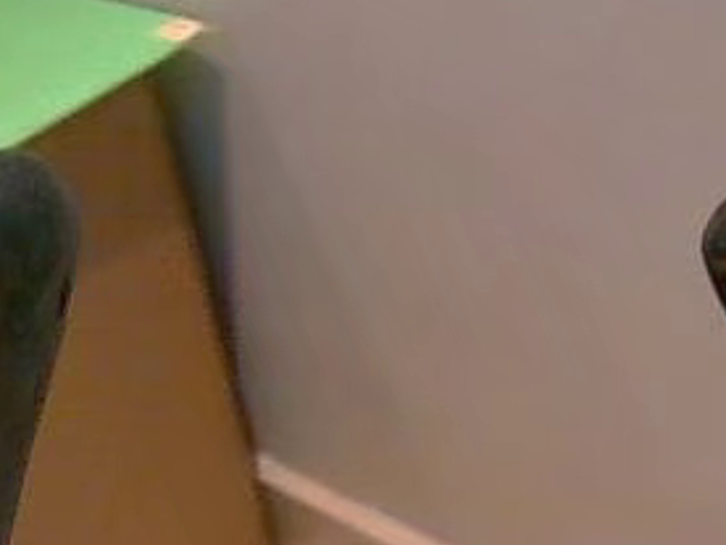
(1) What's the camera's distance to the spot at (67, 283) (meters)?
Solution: around 0.099 m
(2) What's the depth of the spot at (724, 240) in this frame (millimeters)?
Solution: around 100 mm
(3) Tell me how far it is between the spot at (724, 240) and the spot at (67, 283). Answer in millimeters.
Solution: around 61 mm
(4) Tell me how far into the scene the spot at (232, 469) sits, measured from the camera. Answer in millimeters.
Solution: around 846 mm
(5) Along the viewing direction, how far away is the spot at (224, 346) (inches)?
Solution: around 33.7 in
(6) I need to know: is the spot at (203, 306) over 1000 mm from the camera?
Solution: no
